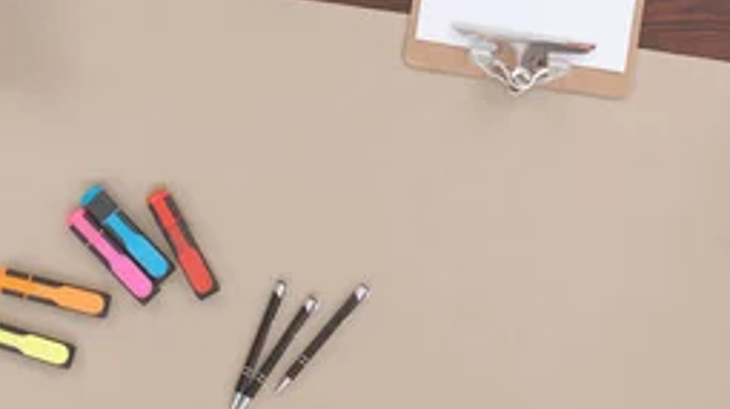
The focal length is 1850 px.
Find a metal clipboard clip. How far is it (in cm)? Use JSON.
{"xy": [522, 55], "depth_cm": 180.6}
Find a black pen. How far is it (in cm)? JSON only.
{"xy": [259, 344], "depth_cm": 182.6}
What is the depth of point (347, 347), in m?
1.841
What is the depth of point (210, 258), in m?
1.839
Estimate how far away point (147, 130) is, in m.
1.842
